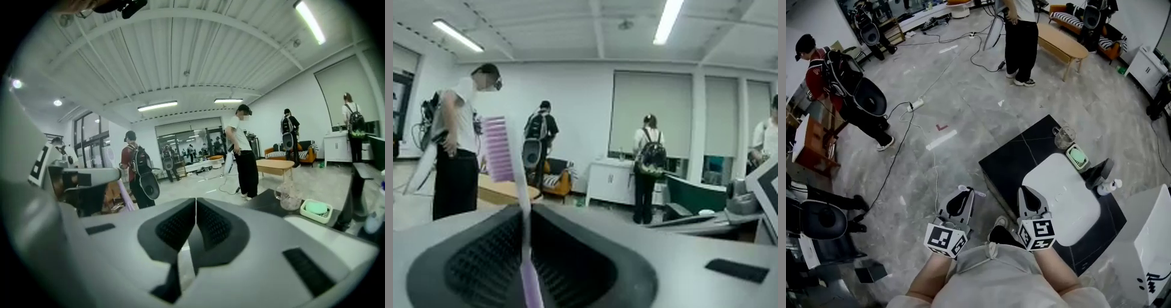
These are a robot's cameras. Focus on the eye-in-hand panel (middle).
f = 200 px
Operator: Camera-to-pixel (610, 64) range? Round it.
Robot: 3.8 m.
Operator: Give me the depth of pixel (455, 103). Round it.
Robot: 1.2 m.
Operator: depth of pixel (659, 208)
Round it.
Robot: 3.6 m.
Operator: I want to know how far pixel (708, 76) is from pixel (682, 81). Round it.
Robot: 0.6 m.
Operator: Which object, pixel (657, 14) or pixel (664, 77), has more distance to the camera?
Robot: Pixel (664, 77).
